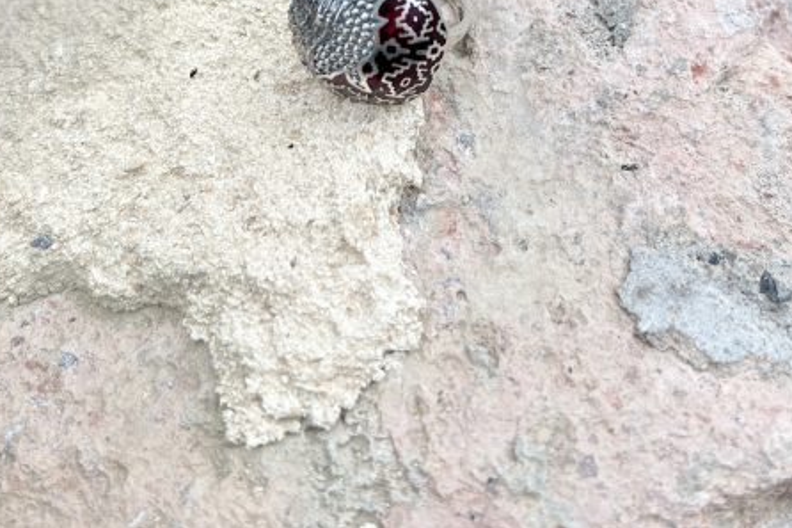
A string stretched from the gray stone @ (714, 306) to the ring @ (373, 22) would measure 6 centimetres.
